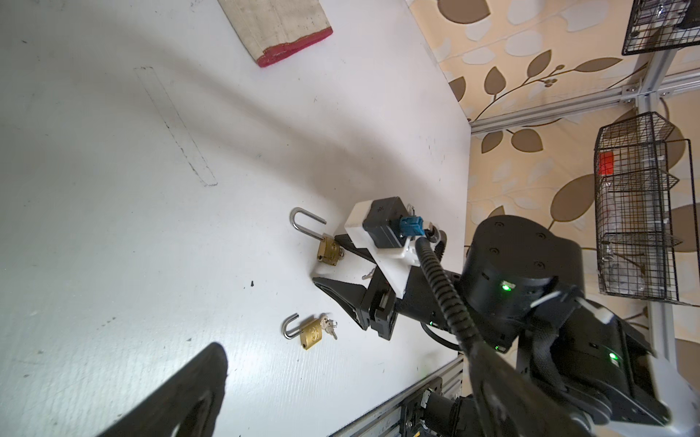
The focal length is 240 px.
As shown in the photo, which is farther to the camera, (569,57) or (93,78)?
(569,57)

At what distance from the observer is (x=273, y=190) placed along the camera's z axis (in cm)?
25.8

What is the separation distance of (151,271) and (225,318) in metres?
0.071

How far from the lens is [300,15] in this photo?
27.3 centimetres

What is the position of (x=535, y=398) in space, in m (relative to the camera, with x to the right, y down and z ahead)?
(0.050, 0.045, 0.065)

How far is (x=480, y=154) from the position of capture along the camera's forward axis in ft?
2.870

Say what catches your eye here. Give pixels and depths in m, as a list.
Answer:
- glove [280, 30]: 0.252 m

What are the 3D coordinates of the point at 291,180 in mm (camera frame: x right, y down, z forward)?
(-65, -40, 276)

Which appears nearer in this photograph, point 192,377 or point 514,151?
point 192,377

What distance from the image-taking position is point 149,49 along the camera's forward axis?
0.589ft

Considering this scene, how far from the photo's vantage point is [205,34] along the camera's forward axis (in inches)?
8.19

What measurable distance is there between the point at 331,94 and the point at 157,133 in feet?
0.684

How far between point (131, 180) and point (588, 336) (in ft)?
1.206

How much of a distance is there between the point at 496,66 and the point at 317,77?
583 mm

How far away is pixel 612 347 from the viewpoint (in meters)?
0.192

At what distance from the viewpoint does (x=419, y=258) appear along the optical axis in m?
0.134

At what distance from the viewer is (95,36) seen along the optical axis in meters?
0.159

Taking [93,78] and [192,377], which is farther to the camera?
[93,78]
